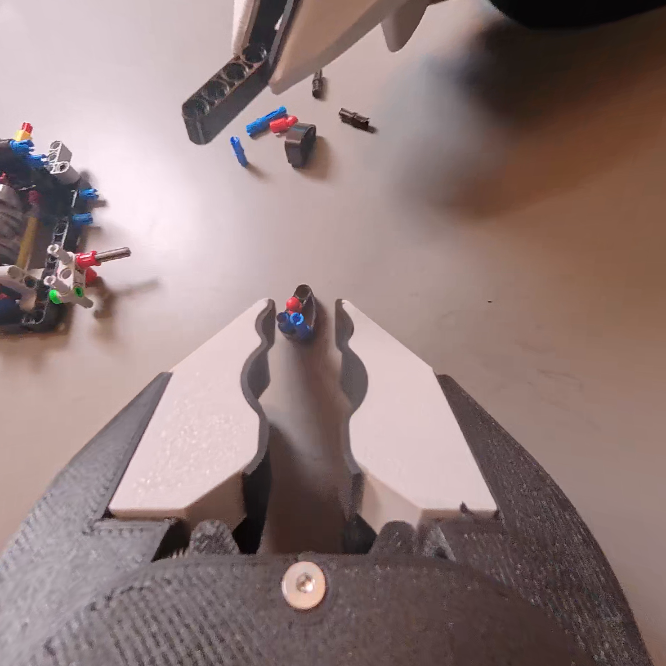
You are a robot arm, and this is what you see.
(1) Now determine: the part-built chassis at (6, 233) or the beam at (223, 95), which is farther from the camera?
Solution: part-built chassis
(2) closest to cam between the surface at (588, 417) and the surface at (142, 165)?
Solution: surface at (588, 417)
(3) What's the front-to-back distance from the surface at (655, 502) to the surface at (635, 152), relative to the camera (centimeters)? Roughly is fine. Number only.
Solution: 4
